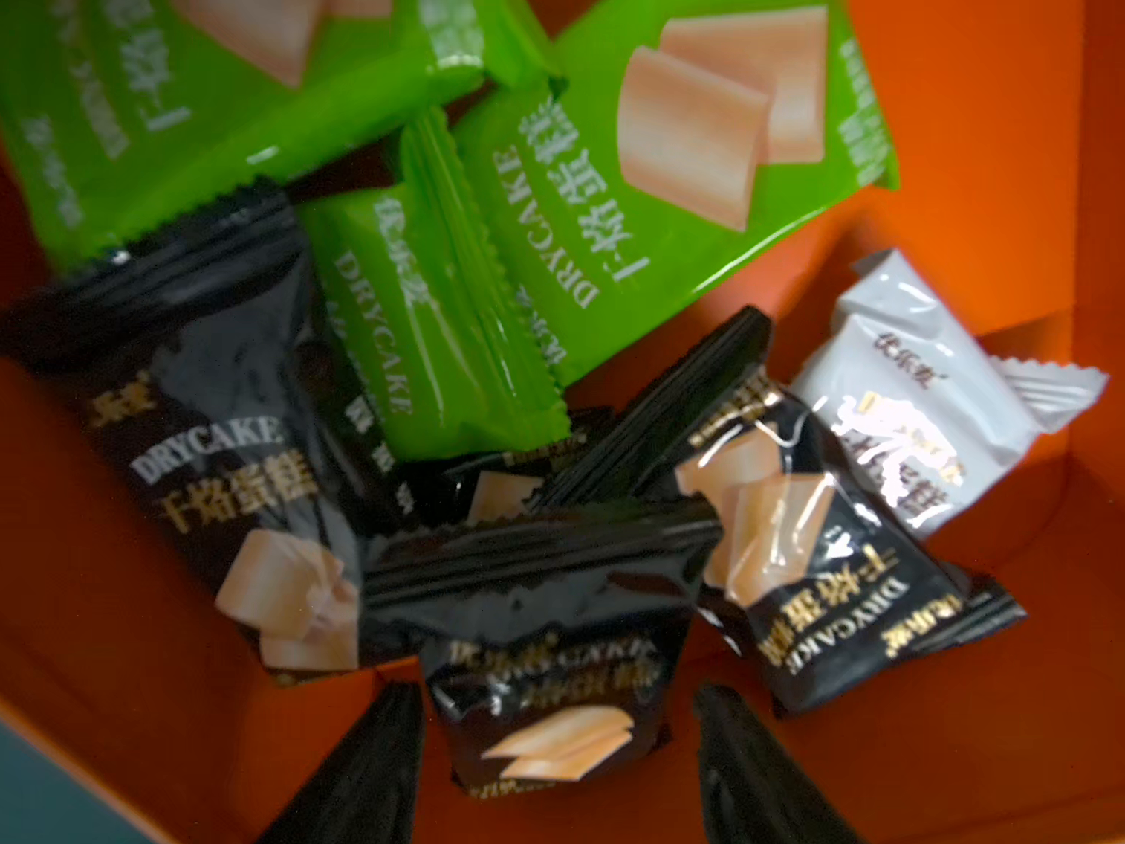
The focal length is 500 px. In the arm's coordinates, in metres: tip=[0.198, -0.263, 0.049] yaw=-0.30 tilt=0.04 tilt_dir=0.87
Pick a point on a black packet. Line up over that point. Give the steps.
Black packet: at (550, 656)
Spot straight below the gripper: (561, 716)
Error right in the image ~ -0.002 m
Error up in the image ~ 0.016 m
Image right, in the arm's axes = (cos(yaw), sin(yaw)) = (cos(-0.30), sin(-0.30)) = (0.955, -0.296)
Image up, in the arm's axes = (-sin(yaw), cos(yaw)) = (0.296, 0.955)
Move = error right * image right + error up * image up = -0.002 * (0.955, -0.296) + 0.016 * (0.296, 0.955) = (0.003, 0.016) m
Goal = tip + move = (0.198, -0.263) + (0.003, 0.016) = (0.201, -0.247) m
Length of the move = sqrt(0.003**2 + 0.016**2) = 0.016 m
Lined up before moving (within 0.02 m)? 0.016 < 0.02, so yes
